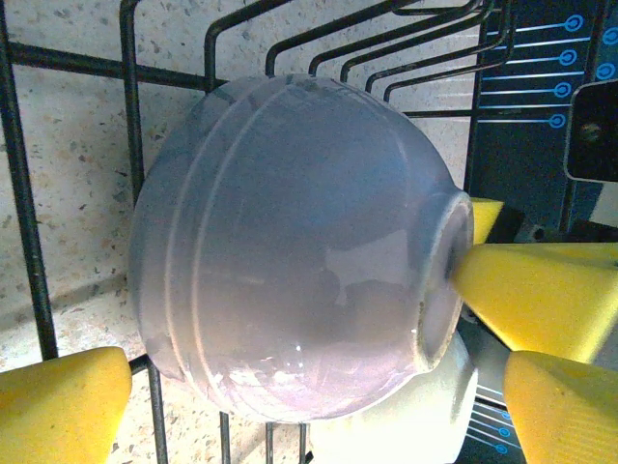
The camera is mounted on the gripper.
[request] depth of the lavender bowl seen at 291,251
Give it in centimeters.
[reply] 8.4
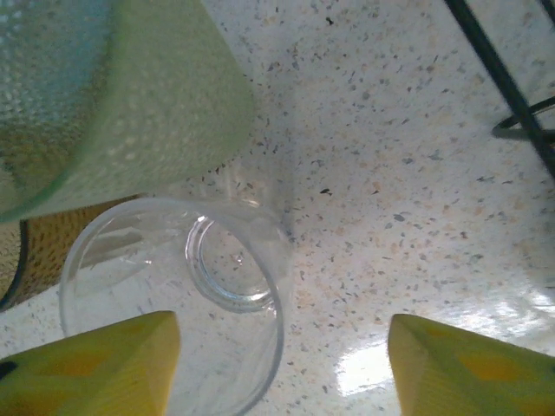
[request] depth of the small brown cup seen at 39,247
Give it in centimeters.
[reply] 11.0
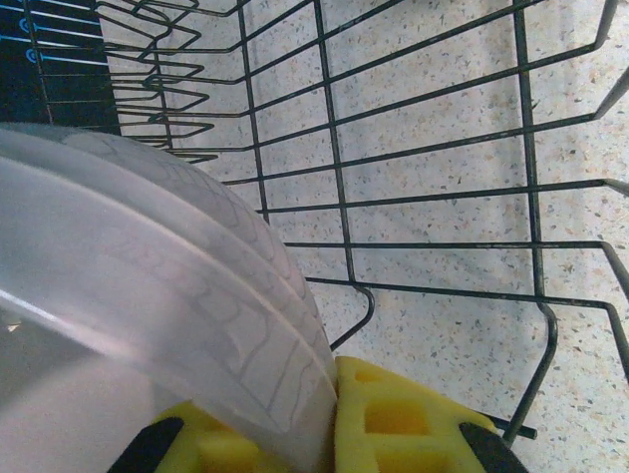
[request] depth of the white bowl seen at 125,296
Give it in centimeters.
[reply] 4.8
